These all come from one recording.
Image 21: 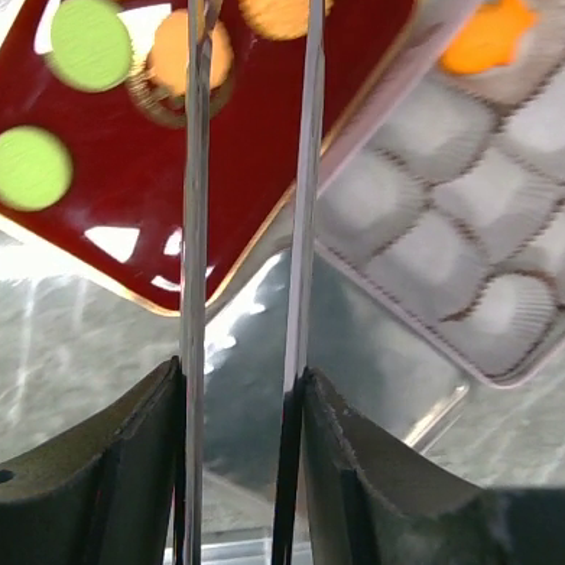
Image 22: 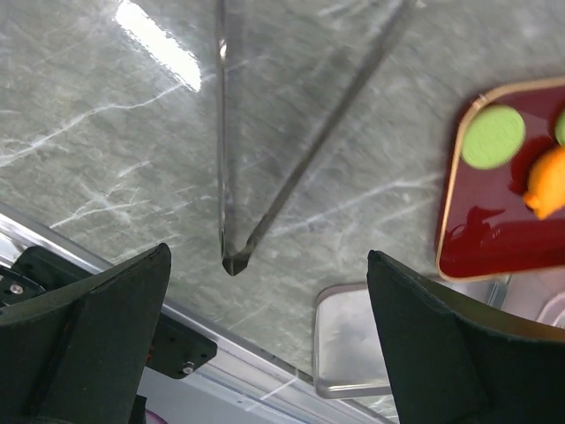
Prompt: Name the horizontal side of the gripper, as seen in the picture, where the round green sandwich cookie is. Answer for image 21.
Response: left

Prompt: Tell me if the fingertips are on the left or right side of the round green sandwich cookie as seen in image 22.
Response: left

